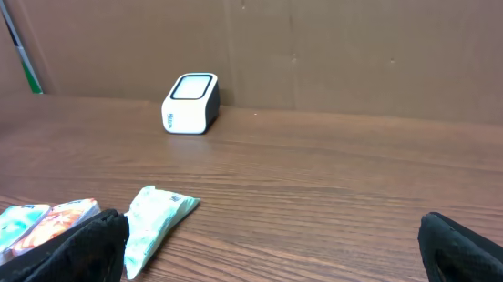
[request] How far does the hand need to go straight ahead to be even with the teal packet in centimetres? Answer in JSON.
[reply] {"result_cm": 18.5}
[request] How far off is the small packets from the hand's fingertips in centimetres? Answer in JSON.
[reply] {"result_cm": 37.4}
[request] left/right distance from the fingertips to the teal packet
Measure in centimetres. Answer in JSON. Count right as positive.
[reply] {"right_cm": -13.7}
